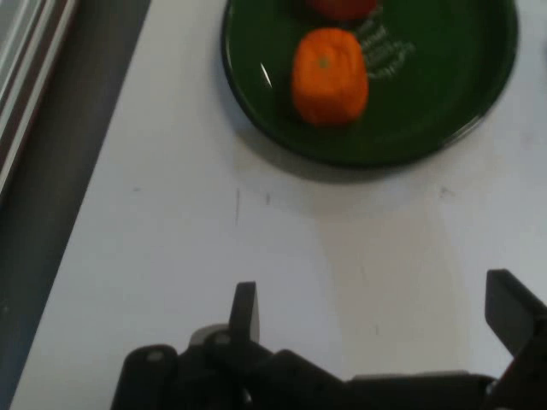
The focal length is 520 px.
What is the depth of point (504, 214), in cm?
37.2
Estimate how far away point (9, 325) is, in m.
0.410
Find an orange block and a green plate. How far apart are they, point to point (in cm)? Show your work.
Orange block: at (331, 75), depth ≈ 37.3 cm
Green plate: at (444, 119), depth ≈ 38.5 cm
Difference across the image ≈ 9.0 cm
Depth difference = 38.5 − 37.3 = 1.2 cm
Distance = √(difference across the image² + depth difference²) = √(9.0² + 1.2²) = 9.1 cm
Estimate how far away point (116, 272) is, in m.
0.397
